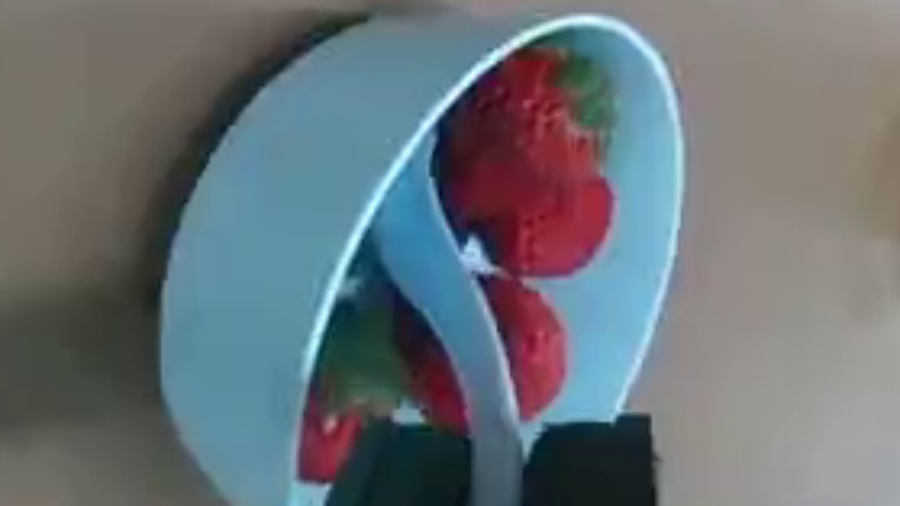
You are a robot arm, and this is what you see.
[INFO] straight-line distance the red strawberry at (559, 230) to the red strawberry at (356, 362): 5.2 cm.
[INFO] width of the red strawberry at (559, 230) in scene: 2.8 cm.
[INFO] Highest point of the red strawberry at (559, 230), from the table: 4.1 cm.
